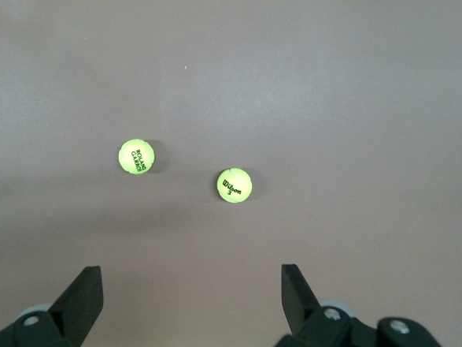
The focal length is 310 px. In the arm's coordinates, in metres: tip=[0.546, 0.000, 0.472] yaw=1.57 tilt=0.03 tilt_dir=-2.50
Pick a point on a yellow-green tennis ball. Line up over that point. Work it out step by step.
Yellow-green tennis ball: at (135, 153)
Spot straight below the gripper: (208, 167)
Error right in the picture ≈ -0.134 m
Error up in the picture ≈ 0.035 m
Picture right, in the arm's axes = (cos(yaw), sin(yaw)) = (cos(1.57), sin(1.57)) = (0.001, 1.000)
Picture up, in the arm's axes = (-sin(yaw), cos(yaw)) = (-1.000, 0.001)
Move = error right · picture right + error up · picture up = -0.134 · (0.001, 1.000) + 0.035 · (-1.000, 0.001) = (-0.035, -0.134) m
New position = tip + move = (0.546, 0.000) + (-0.035, -0.134) = (0.511, -0.134) m
Length of the move = √((-0.035)² + (-0.134)²) = 0.138 m
Lined up to begin with (within 0.02 m)? 0.138 ≥ 0.02, so no
